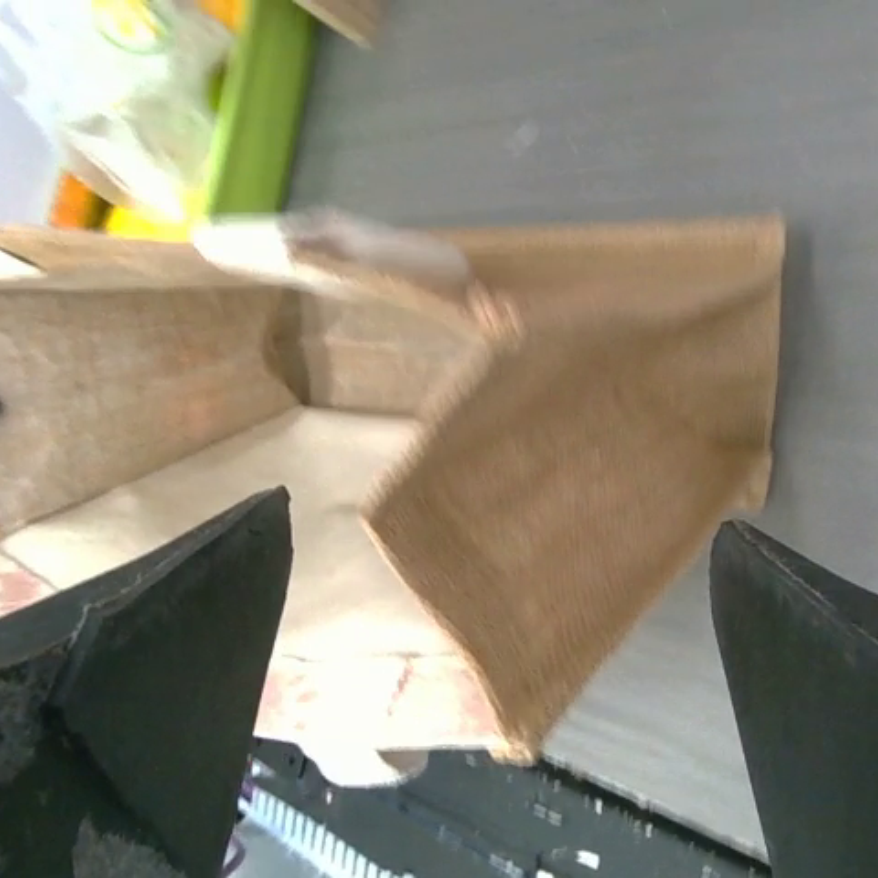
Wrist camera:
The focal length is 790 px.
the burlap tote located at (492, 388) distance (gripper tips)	62 millimeters
